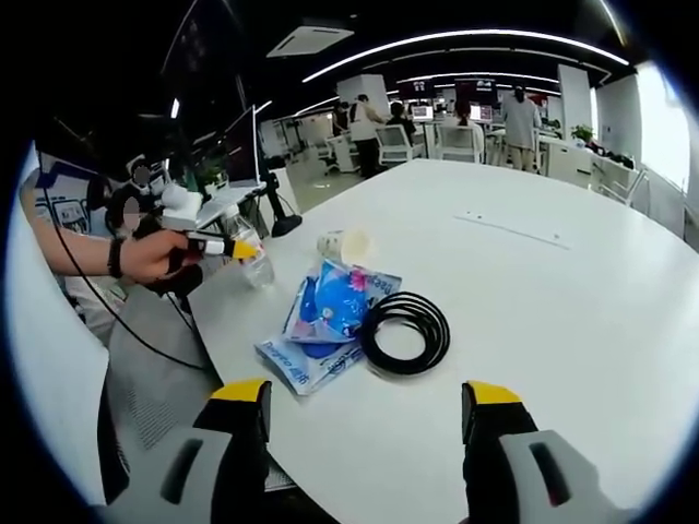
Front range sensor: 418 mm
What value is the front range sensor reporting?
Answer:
The front range sensor is reporting 418 mm.
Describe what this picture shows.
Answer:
A gripper with yellow-tipped jaws faces a white table holding blue packets, black rings, a cup and a clear bottle, while a hand reaches in from the left and people work in the office behind.
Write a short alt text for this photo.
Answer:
A fisheye view of a white table in a busy office, with a few small items near a gripper's yellow-tipped jaws.
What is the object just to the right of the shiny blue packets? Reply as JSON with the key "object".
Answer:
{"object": "stack of black rings"}
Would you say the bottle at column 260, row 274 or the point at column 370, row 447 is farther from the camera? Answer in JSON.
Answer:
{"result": "bottle at column 260, row 274"}
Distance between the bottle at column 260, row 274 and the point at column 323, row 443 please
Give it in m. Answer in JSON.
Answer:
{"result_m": 0.320}
